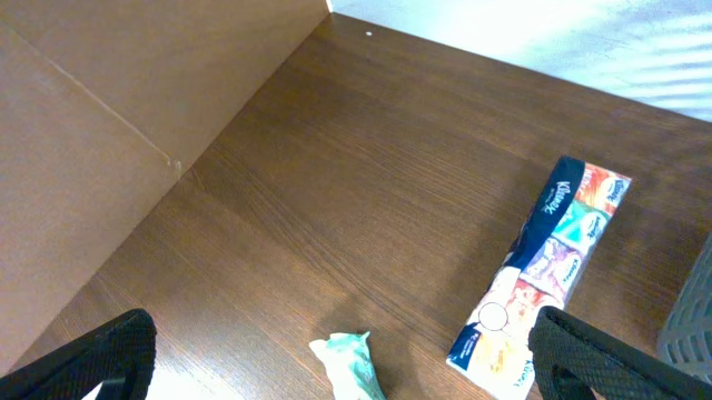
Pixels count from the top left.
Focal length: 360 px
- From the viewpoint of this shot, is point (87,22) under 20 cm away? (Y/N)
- N
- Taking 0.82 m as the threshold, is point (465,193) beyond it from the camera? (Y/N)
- N
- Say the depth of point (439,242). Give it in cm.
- About 45.6 cm from the camera.
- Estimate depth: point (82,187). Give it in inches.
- That's 19.1 in.
